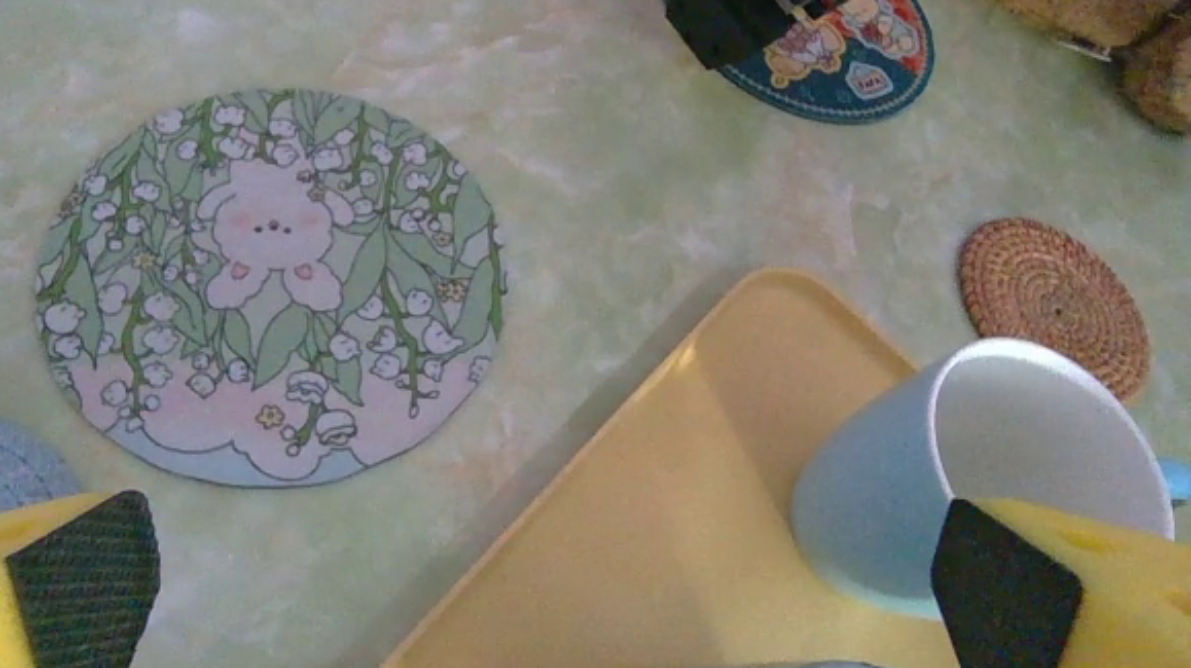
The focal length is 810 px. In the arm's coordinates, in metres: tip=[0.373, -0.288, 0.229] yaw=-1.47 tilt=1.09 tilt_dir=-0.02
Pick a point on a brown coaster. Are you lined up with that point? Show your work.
Brown coaster: at (1037, 286)
Where the gripper would land, going straight down: (403, 645)
Offset right in the picture ≈ 0.313 m
Offset up in the picture ≈ 0.178 m
Picture right, in the arm's axes = (cos(yaw), sin(yaw)) = (cos(-1.47), sin(-1.47)) = (0.101, -0.995)
Picture up, in the arm's axes = (-sin(yaw), cos(yaw)) = (0.995, 0.101)
Move = offset right · picture right + offset up · picture up = 0.313 · (0.101, -0.995) + 0.178 · (0.995, 0.101) = (0.209, -0.293) m
Target = tip + move = (0.373, -0.288) + (0.209, -0.293) = (0.582, -0.581) m
Length of the move = √(0.209² + (-0.293)²) = 0.360 m
Lined up (within 0.02 m)? 0.360 ≥ 0.02, so no
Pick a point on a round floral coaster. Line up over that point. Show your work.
Round floral coaster: at (270, 286)
Where the gripper would land, going straight down: (403, 645)
Offset right in the picture ≈ -0.065 m
Offset up in the picture ≈ 0.126 m
Picture right, in the arm's axes = (cos(yaw), sin(yaw)) = (cos(-1.47), sin(-1.47)) = (0.101, -0.995)
Picture up, in the arm's axes = (-sin(yaw), cos(yaw)) = (0.995, 0.101)
Move = offset right · picture right + offset up · picture up = -0.065 · (0.101, -0.995) + 0.126 · (0.995, 0.101) = (0.119, 0.077) m
Target = tip + move = (0.373, -0.288) + (0.119, 0.077) = (0.492, -0.211) m
Length of the move = √(0.119² + 0.077²) = 0.142 m
Already lined up (within 0.02 m)? 0.142 ≥ 0.02, so no
